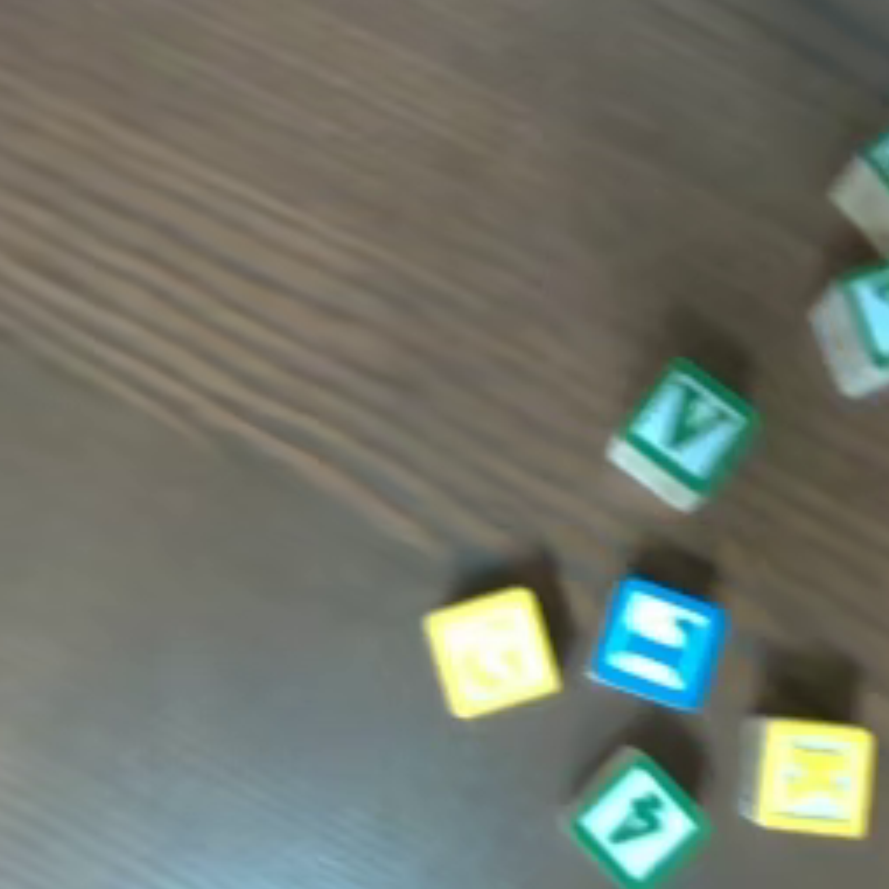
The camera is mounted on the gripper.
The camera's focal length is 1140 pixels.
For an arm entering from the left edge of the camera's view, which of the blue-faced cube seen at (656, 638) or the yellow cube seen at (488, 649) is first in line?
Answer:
the yellow cube
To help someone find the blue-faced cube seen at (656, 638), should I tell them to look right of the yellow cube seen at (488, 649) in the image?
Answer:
yes
